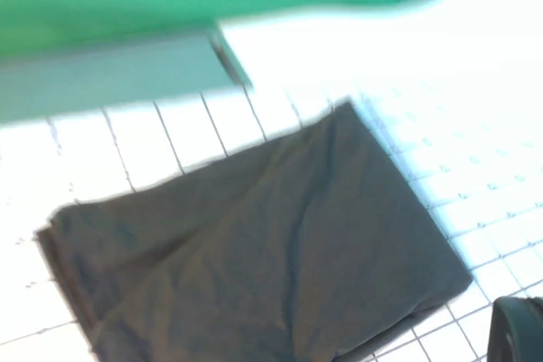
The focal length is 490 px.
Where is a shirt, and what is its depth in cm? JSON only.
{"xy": [253, 258], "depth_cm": 42.2}
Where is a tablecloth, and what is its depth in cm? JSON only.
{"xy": [539, 192], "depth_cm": 61.6}
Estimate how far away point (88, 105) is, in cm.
48.9
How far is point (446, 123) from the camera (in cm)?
63.7
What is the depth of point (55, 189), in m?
0.435
